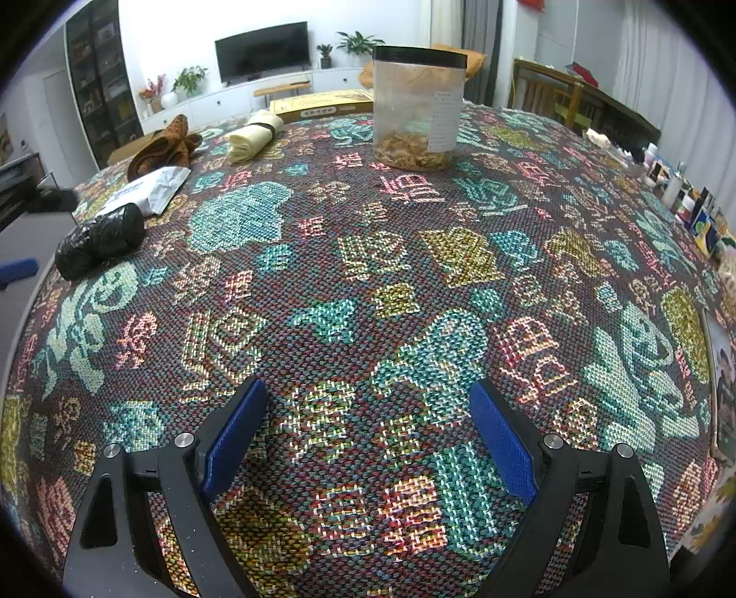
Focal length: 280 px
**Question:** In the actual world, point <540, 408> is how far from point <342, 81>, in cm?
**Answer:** 280.8

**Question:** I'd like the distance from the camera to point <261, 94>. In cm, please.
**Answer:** 179.2

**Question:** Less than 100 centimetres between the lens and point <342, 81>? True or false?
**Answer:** false

